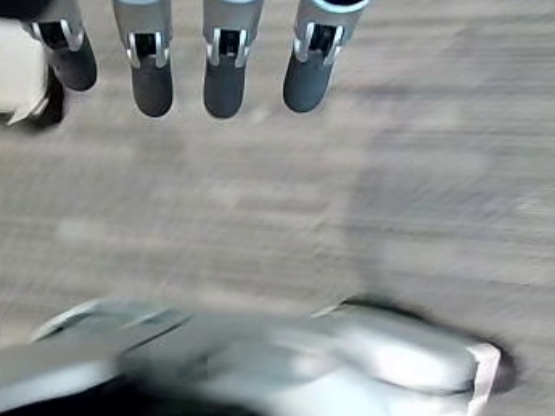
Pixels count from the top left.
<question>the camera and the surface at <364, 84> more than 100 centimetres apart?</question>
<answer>no</answer>
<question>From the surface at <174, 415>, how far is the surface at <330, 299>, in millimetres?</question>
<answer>404</answer>
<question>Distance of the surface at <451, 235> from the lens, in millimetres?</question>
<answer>560</answer>
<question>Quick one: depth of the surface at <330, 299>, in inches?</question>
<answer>22.2</answer>
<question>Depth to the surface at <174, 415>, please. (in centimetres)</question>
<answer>17.1</answer>
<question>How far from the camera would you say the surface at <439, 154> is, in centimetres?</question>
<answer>57.3</answer>
